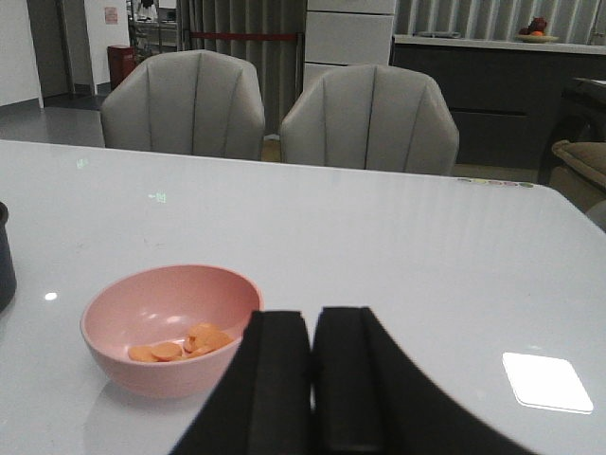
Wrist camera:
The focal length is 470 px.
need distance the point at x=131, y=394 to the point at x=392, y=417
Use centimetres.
32.3
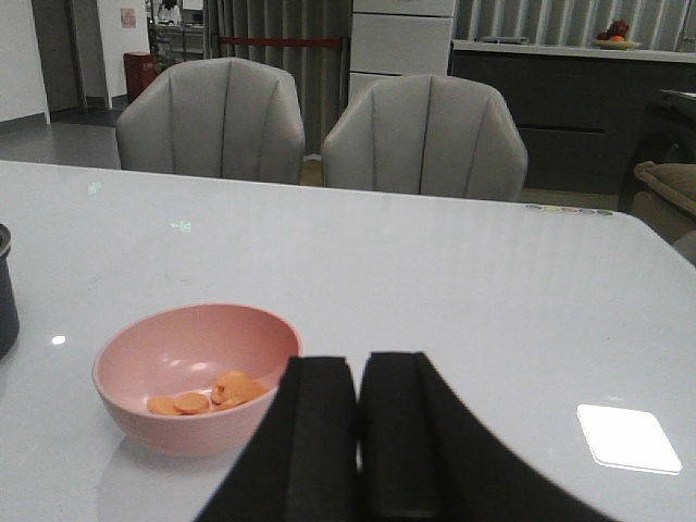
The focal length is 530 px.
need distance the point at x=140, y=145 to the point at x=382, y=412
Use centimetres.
142.1
